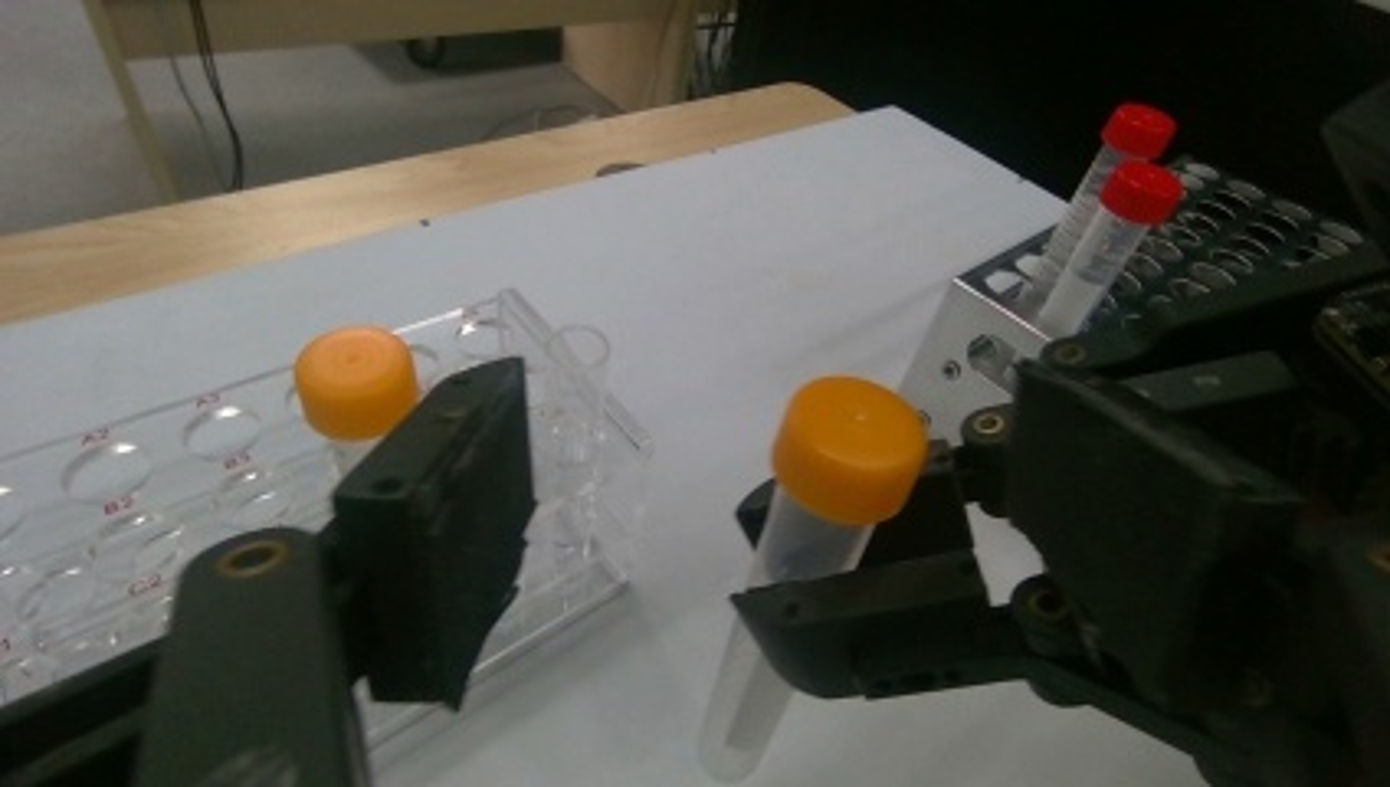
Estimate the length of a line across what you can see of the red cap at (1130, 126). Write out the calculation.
Physical size: about 2.0 cm
Endpoints: (1112, 117), (1165, 143)
Size in the image = sqrt((1165 - 1112)^2 + (143 - 117)^2) = 59 px
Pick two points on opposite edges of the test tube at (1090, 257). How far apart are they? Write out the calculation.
Physical size: about 6.6 cm
Endpoints: (1036, 326), (1163, 167)
Size in the image = sqrt((1163 - 1036)^2 + (326 - 167)^2) = 203 px
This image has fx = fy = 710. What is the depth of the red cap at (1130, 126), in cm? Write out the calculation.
Distance from the camera = focal length * physical size / size in the image = 710 * 2.0 / 59 = 24.1 cm
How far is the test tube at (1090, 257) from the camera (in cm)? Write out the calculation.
Distance from the camera = focal length * physical size / size in the image = 710 * 6.6 / 203 = 23.1 cm
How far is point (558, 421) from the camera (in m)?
0.194
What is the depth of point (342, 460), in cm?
13.6
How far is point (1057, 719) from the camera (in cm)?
23.1
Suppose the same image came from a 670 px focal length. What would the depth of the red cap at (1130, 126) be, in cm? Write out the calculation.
Distance from the camera = focal length * physical size / size in the image = 670 * 2.0 / 59 = 22.7 cm
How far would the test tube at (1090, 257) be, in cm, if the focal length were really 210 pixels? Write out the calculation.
Distance from the camera = focal length * physical size / size in the image = 210 * 6.6 / 203 = 6.8 cm
